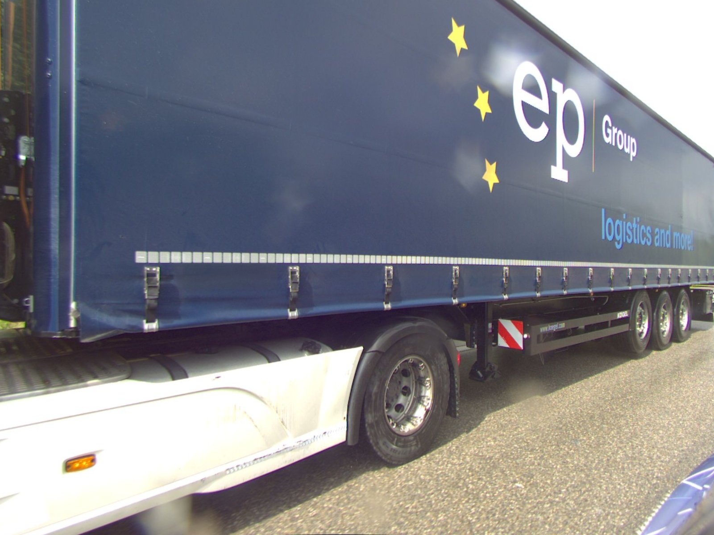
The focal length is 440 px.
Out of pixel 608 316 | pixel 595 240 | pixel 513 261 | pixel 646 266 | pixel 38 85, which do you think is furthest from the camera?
pixel 646 266

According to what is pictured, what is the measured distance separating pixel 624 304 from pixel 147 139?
6598 mm

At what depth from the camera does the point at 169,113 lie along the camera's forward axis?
207 cm

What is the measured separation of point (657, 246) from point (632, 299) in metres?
1.01

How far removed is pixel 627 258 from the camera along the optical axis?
247 inches

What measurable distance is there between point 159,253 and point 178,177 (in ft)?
1.21

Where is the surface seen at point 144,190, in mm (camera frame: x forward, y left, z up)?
(2114, 1034, 363)

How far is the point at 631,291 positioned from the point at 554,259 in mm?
3095

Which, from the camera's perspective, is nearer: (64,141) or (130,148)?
(64,141)

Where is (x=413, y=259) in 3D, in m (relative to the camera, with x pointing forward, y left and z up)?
(3.19, -0.41, 0.06)

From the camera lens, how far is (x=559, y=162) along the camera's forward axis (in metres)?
4.99

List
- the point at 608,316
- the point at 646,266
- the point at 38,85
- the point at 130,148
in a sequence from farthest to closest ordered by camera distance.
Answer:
the point at 646,266
the point at 608,316
the point at 130,148
the point at 38,85

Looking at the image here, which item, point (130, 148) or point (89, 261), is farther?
point (130, 148)

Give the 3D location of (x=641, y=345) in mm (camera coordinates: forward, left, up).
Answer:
(7144, -4454, -1184)

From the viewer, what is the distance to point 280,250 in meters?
2.49

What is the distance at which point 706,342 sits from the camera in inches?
352

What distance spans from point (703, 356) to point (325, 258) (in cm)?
766

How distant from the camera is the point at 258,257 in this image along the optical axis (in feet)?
7.61

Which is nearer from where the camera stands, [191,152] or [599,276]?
[191,152]

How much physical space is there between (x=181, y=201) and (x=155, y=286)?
426mm

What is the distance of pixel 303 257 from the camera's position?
251 centimetres

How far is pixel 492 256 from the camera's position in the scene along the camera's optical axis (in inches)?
159

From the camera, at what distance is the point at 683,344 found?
27.8 ft
